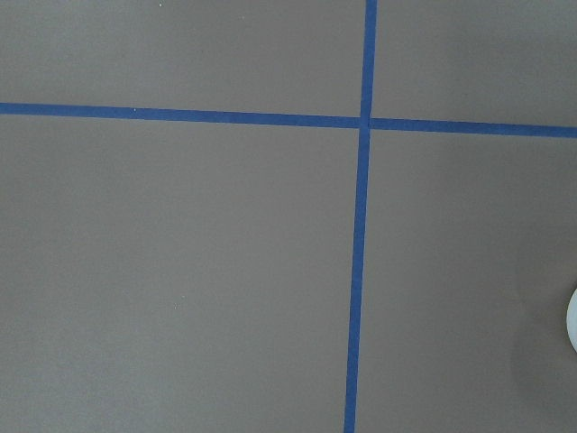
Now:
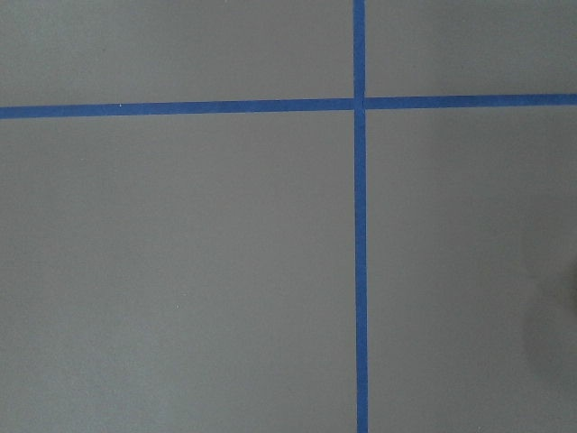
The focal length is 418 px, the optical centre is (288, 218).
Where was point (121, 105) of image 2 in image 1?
[135, 108]
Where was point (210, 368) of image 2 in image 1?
[203, 370]
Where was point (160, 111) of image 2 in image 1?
[173, 117]
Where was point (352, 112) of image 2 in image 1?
[357, 130]
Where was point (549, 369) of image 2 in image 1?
[534, 393]
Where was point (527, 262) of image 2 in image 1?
[518, 287]
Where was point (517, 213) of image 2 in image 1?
[510, 238]
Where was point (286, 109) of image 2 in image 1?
[294, 123]
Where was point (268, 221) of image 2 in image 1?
[269, 230]
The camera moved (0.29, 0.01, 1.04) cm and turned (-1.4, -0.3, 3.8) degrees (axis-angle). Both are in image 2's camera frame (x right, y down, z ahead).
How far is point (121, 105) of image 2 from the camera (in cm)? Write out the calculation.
Same point in image 1: (135, 108)
Lens distortion: small
Corrected for the turn = (135, 108) rotated by (1.4, 0.3, -3.8) degrees = (129, 108)
Parallax in x = 129 - 121 = 8 px, too small to triangulate
Estimated depth ≈ 36.1 cm
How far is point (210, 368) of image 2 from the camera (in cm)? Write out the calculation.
Same point in image 1: (203, 370)
Lens distortion: small
Corrected for the turn = (203, 370) rotated by (1.4, 0.3, -3.8) degrees = (216, 364)
Parallax in x = 216 - 210 = 6 px, too small to triangulate
Estimated depth ≈ 37.7 cm
